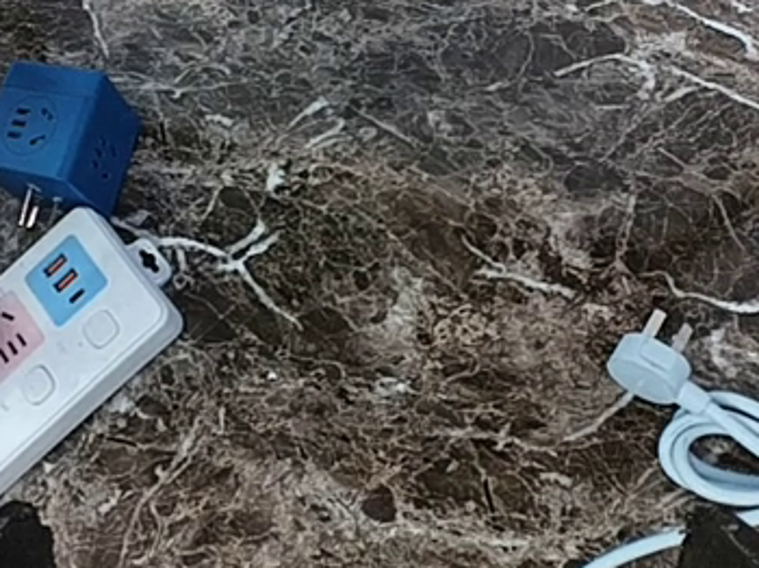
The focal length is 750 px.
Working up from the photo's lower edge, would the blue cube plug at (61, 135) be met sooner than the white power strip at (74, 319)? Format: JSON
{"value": "no"}
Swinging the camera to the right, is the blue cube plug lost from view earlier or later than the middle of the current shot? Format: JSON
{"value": "earlier"}
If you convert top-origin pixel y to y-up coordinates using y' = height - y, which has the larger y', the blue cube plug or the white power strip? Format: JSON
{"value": "the blue cube plug"}
